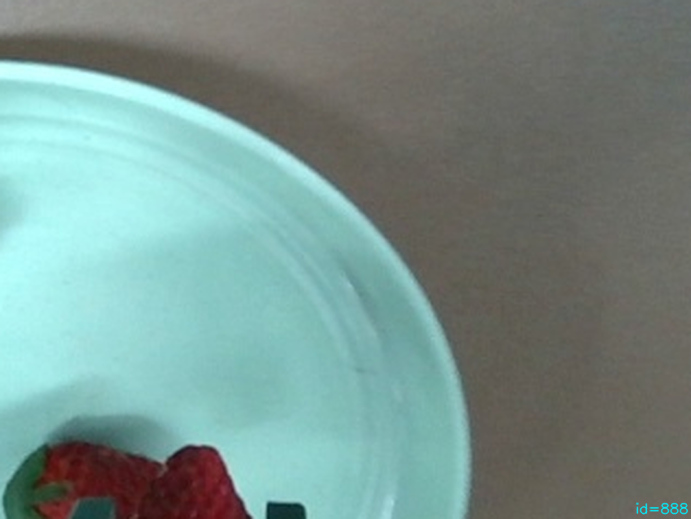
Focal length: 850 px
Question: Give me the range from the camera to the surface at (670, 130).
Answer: 204 millimetres

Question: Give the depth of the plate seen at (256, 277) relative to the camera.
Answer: 189 millimetres

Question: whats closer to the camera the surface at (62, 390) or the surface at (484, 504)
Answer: the surface at (62, 390)

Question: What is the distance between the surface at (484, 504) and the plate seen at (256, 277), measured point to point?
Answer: 96 millimetres

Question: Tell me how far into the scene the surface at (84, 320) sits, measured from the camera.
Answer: 188 millimetres

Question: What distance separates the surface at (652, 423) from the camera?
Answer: 236 millimetres

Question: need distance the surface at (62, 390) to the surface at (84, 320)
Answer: 19 millimetres

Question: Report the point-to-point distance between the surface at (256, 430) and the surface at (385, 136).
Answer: 77 millimetres

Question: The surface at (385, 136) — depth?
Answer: 190 millimetres

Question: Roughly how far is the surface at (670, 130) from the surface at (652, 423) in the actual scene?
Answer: 80 millimetres

